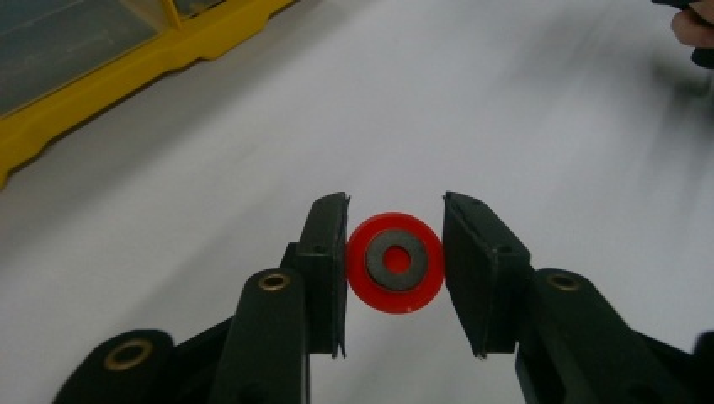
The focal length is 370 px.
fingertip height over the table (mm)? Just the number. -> 74
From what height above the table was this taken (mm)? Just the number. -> 174
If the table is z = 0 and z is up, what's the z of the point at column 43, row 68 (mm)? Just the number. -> 38
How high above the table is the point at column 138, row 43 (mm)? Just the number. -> 26
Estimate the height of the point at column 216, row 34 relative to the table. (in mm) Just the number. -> 17
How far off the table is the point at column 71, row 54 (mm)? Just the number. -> 38
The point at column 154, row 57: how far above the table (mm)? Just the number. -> 22
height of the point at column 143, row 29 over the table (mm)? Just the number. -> 32
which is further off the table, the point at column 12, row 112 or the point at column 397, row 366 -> point at column 12, row 112
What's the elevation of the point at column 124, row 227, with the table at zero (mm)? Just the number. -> 0
